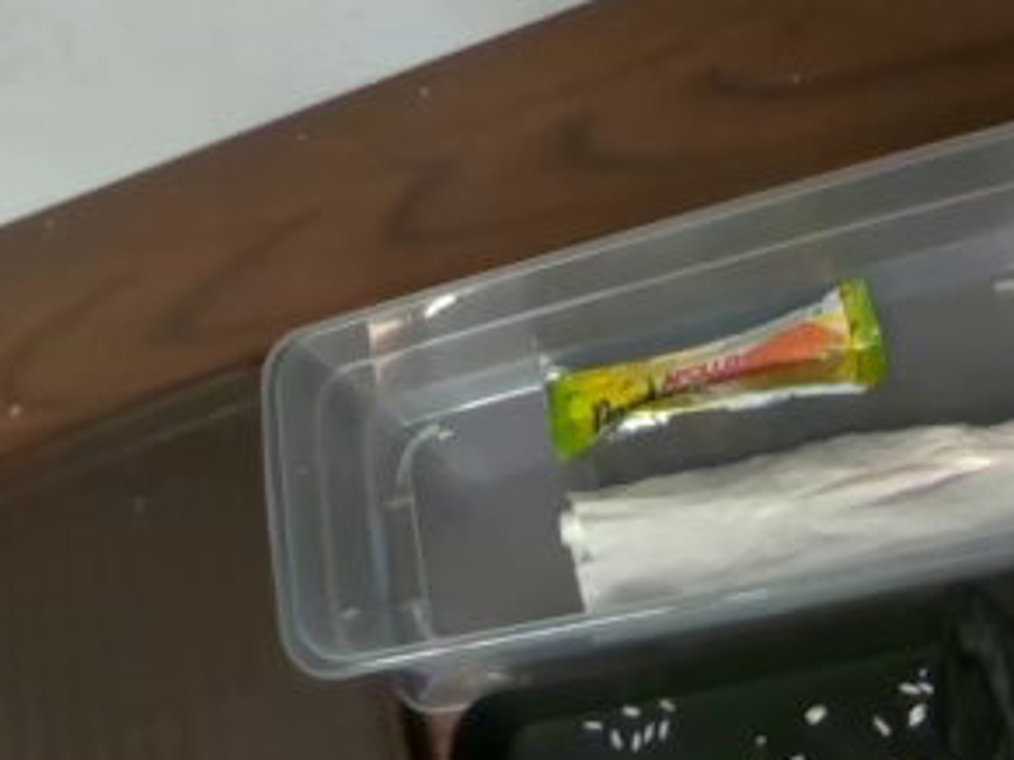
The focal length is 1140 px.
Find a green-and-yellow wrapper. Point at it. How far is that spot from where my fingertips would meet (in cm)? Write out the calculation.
Where the fingertips would meet: at (363, 675), depth ~ 9.5 cm
Green-and-yellow wrapper: at (719, 367), depth ~ 44.9 cm
Forward = object depth - fingertip depth = 44.9 - 9.5 = 35.4 cm
Right of the fingertips ~ 14.1 cm
Down from the fingertips ~ 0.8 cm
Total distance = sqrt(forward**2 + right**2 + down**2) = sqrt(35.4**2 + 14.1**2 + 0.8**2) = 38.1 cm
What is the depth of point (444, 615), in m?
0.476
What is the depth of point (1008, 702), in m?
0.082
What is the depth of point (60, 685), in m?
0.537
